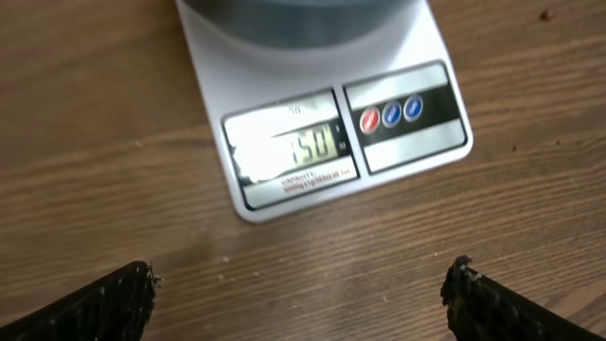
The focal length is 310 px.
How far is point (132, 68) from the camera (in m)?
0.197
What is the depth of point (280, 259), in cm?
18.4
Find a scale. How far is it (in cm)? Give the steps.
Pixel: (322, 124)
Endpoints: (207, 114), (443, 43)
Span in the image = √((443 − 207)² + (114 − 43)²) = 246 px
Physical span ≈ 15.2 cm
Depth = focal length × physical span ÷ span in the image = 310 × 15.2 ÷ 246 = 19.2 cm
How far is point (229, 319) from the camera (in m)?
0.175
